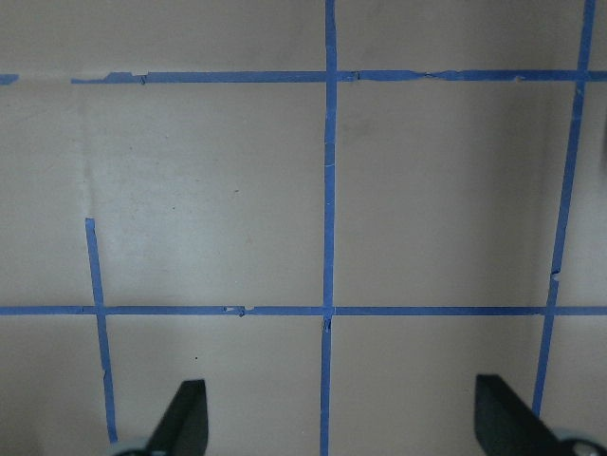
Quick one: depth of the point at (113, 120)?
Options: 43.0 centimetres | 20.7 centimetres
43.0 centimetres
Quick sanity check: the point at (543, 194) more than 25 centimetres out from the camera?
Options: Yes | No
Yes
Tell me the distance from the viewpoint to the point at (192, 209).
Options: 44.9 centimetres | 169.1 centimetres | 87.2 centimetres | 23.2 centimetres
44.9 centimetres
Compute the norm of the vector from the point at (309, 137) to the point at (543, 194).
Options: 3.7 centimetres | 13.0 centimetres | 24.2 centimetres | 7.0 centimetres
24.2 centimetres
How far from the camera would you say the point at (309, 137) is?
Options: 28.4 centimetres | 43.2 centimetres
43.2 centimetres
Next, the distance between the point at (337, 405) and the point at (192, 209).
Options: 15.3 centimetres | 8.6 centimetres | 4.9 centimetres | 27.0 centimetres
27.0 centimetres
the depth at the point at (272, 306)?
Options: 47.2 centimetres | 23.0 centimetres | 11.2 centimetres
47.2 centimetres
